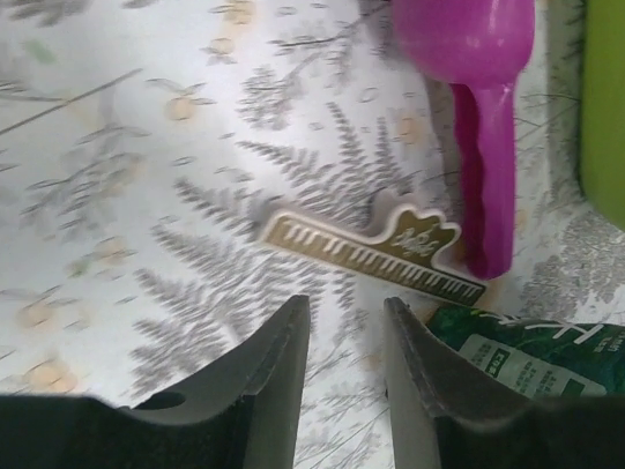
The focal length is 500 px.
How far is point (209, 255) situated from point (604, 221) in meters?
0.296

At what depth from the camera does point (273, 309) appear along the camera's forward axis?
8.92 inches

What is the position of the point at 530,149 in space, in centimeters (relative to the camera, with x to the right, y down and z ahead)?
(13.0, -5.1, 28.6)

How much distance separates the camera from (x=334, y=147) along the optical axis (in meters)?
0.220

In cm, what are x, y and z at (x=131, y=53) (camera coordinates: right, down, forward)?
(-6.0, -6.0, 17.2)

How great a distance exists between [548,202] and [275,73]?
0.204 metres

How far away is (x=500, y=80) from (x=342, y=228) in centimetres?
9.4

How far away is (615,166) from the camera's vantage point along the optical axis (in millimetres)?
278

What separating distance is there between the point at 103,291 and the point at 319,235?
3.57 inches

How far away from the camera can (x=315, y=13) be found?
0.652 feet

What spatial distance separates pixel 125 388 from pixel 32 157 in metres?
0.094

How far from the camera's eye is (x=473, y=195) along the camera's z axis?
25.3 cm

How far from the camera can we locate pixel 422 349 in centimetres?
9.7

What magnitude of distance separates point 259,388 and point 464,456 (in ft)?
0.131

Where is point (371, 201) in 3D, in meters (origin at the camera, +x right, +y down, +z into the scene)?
(0.029, -0.016, 0.237)

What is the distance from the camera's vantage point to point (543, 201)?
305 mm

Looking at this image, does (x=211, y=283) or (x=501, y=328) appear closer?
(x=211, y=283)

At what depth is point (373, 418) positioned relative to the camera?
280 millimetres

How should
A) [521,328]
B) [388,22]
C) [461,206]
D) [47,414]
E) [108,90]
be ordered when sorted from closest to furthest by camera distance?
[47,414] < [108,90] < [388,22] < [521,328] < [461,206]

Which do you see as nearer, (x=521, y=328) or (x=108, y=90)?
(x=108, y=90)

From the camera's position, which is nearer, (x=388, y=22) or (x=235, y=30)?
(x=235, y=30)

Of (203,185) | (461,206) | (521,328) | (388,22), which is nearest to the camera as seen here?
(203,185)

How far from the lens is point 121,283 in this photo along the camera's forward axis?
191 mm
